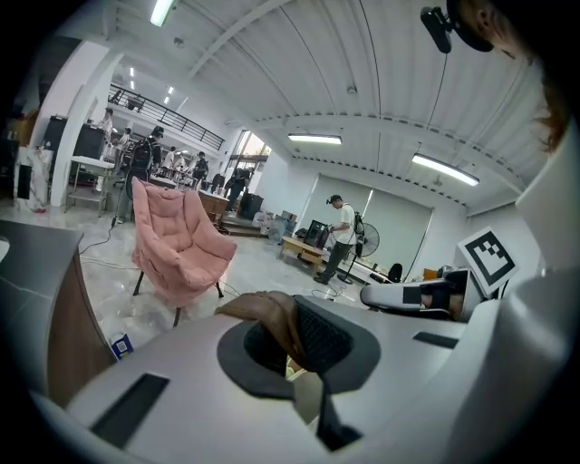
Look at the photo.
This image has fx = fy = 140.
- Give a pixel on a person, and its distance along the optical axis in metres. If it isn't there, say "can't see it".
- [344, 233], 2.1m
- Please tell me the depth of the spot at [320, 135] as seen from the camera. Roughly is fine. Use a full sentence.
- The depth of the spot at [320, 135] is 2.2m.
